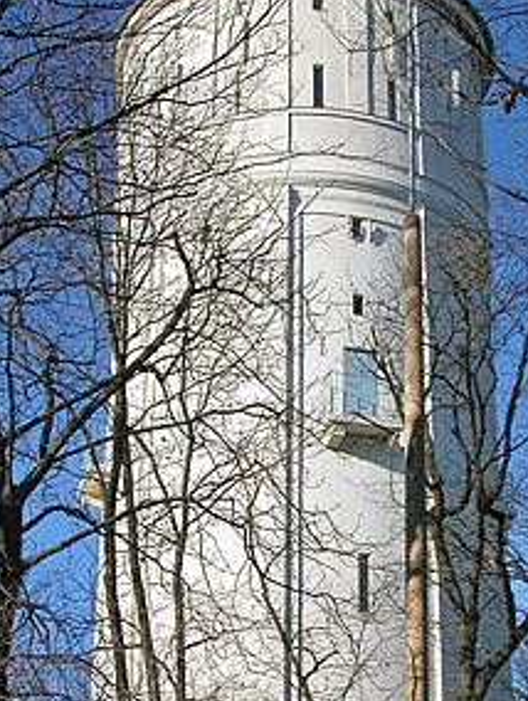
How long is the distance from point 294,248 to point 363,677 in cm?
742

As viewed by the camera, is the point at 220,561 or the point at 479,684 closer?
the point at 479,684

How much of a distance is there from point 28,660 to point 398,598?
11.4m

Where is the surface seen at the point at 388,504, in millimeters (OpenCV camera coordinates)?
(2080, 2571, 22749)

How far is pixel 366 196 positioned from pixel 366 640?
7990 mm

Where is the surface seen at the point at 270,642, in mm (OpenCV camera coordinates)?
(97, 4657, 21613)

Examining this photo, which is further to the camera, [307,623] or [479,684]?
[307,623]

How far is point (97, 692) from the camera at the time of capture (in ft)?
53.9

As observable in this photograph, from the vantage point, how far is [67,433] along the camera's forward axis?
40.1ft

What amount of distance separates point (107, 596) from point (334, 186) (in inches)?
405

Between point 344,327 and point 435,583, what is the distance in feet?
19.5

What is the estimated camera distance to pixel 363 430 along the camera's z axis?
22664 mm

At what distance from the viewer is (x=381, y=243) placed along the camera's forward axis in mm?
24110

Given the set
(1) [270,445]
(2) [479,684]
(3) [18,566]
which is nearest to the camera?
(3) [18,566]

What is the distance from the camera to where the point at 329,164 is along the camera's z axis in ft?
80.9

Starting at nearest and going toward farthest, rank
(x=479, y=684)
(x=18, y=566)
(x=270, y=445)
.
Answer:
(x=18, y=566) → (x=479, y=684) → (x=270, y=445)

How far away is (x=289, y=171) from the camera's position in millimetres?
24479

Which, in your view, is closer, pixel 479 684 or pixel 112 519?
pixel 112 519

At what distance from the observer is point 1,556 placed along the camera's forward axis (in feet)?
39.9

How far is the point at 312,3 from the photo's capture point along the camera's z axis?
2575 cm

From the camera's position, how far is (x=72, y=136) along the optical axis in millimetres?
8414

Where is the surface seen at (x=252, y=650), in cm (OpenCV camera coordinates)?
(-18, 481, 2175)

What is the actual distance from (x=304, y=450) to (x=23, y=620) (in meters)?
11.7
